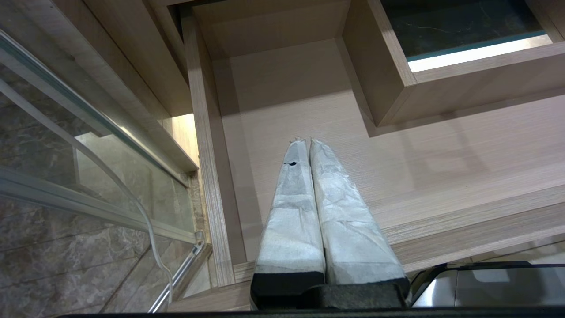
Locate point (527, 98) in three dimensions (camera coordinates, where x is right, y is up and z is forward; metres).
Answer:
(0.421, 0.113, 0.484)

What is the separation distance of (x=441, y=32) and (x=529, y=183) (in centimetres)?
34.7

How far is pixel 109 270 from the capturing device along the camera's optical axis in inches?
23.80

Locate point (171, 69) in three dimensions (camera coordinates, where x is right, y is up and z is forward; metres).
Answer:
(-0.167, 0.142, 0.423)

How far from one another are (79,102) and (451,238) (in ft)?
1.314

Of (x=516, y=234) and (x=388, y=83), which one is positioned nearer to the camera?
(x=516, y=234)

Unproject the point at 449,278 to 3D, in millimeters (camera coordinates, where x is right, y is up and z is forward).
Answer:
(237, -164, 402)

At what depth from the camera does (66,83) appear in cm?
29.2

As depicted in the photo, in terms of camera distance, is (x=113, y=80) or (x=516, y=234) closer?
(x=516, y=234)

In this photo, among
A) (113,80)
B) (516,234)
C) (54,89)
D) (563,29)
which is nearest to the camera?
(516,234)

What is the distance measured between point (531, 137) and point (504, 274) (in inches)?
9.01

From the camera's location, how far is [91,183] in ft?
0.982

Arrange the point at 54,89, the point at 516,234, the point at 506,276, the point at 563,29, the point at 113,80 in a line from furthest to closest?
the point at 563,29, the point at 506,276, the point at 113,80, the point at 54,89, the point at 516,234

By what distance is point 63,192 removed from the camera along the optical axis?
0.251m

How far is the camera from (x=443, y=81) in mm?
372

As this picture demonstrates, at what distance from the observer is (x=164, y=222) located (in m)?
0.463

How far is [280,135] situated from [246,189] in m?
0.104

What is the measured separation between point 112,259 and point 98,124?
0.396 meters

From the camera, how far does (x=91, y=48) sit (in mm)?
302

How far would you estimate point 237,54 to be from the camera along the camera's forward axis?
1.683ft

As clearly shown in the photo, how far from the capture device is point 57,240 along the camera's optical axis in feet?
2.073

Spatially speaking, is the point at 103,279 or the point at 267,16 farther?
the point at 103,279

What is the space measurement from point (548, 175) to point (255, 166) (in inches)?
17.97
